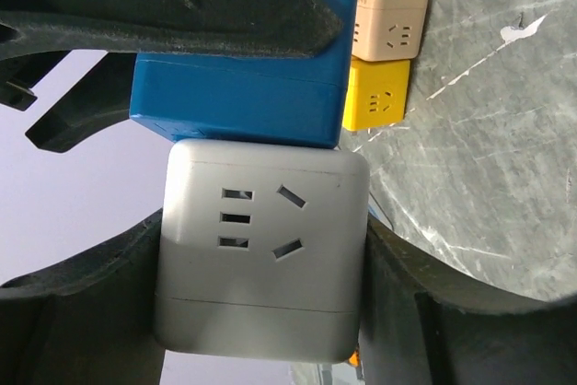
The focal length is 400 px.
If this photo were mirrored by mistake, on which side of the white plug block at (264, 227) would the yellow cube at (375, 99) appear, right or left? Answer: left
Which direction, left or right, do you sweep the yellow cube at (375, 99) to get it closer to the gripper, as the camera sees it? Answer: left
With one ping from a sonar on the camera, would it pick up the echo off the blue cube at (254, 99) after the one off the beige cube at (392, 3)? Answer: no
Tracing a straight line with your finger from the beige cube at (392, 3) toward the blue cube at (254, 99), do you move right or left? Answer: left
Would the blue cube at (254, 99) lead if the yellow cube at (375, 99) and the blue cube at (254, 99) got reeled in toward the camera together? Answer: yes
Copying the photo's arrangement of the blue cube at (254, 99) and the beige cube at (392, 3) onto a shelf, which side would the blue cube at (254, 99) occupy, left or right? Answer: left
